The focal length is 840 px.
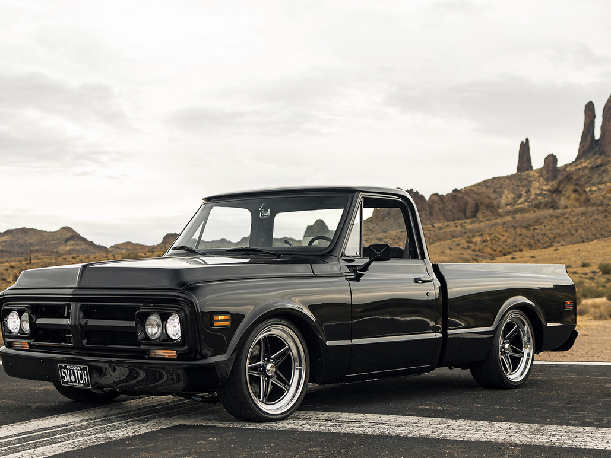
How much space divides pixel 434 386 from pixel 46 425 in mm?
4427

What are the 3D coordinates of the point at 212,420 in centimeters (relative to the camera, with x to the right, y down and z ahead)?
(-74, 153, 664)

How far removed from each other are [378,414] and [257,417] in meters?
1.17

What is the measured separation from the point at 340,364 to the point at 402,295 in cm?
107

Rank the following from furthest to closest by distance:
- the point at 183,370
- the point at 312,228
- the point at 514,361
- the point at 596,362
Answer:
the point at 596,362, the point at 514,361, the point at 312,228, the point at 183,370

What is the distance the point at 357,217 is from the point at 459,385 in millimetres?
2706

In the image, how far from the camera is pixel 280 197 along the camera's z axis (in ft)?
26.3

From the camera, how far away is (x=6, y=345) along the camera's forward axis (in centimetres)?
737

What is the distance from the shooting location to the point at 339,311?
23.3 ft

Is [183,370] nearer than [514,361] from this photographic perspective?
Yes

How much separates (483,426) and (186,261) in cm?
271

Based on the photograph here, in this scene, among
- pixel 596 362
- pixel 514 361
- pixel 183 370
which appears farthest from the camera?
pixel 596 362

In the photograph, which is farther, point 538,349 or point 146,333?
point 538,349

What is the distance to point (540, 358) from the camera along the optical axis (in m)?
13.4

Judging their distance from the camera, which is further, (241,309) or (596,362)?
(596,362)

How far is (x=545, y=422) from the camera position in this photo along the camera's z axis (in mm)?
6760

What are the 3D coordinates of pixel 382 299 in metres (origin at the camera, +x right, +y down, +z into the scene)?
(0.69, 0.64, 7.57)

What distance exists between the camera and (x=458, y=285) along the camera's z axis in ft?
27.9

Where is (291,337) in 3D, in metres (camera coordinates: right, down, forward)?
(-0.11, 0.88, 6.77)

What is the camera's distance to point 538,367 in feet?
38.0

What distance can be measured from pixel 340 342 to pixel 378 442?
140cm

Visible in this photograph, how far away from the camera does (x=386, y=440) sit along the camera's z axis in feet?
19.3

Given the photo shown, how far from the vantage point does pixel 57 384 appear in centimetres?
696
